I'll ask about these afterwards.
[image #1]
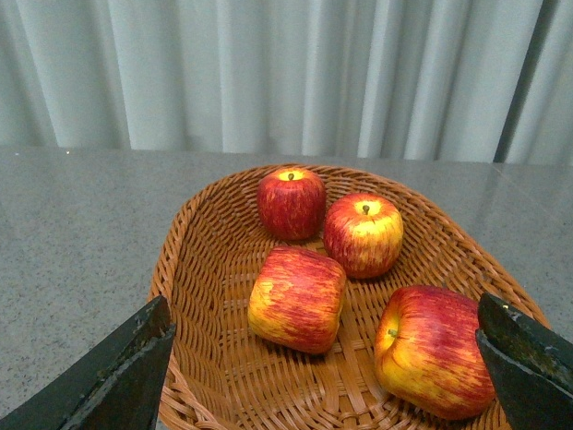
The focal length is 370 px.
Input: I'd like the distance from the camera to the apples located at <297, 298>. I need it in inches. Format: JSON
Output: {"result_in": 8.8}
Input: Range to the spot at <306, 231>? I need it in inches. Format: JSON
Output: {"result_in": 14.3}
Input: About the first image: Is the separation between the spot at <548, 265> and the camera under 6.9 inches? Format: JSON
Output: {"result": false}
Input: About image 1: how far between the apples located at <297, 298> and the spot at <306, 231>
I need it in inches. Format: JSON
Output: {"result_in": 5.7}
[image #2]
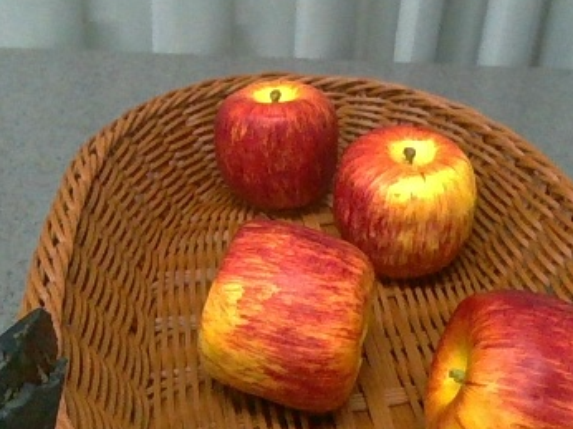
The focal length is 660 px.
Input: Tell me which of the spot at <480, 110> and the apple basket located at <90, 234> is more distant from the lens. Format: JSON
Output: {"result": "spot at <480, 110>"}
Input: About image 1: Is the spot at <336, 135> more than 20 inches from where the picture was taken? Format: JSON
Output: {"result": true}
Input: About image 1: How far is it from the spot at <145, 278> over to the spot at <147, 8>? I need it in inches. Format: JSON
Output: {"result_in": 17.2}
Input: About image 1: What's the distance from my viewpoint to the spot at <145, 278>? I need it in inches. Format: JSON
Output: {"result_in": 13.7}
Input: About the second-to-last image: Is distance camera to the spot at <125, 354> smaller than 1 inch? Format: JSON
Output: {"result": false}
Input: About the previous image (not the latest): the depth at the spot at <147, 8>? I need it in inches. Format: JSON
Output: {"result_in": 22.1}
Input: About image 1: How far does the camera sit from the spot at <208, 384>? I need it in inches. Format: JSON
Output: {"result_in": 8.4}
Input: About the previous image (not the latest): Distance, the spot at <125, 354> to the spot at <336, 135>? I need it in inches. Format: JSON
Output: {"result_in": 25.0}
